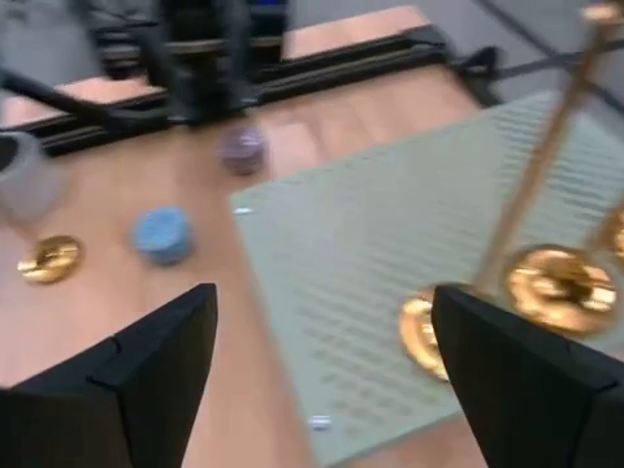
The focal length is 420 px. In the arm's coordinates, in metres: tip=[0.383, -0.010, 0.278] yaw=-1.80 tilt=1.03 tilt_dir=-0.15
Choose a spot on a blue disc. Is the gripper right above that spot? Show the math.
Blue disc: at (164, 228)
Going straight down, the gripper lands at: (345, 441)
Error right in the picture ≈ -0.181 m
Error up in the picture ≈ 0.236 m
Picture right, in the arm's axes = (cos(yaw), sin(yaw)) = (cos(-1.80), sin(-1.80)) = (-0.227, -0.974)
Picture up, in the arm's axes = (-sin(yaw), cos(yaw)) = (0.974, -0.227)
Move = error right * picture right + error up * picture up = -0.181 * (-0.227, -0.974) + 0.236 * (0.974, -0.227) = (0.271, 0.123) m
Target = tip + move = (0.383, -0.010) + (0.271, 0.123) = (0.654, 0.113) m
Length of the move = sqrt(0.271^2 + 0.123^2) = 0.298 m
Lined up (within 0.02 m)? 0.298 >= 0.02, so no
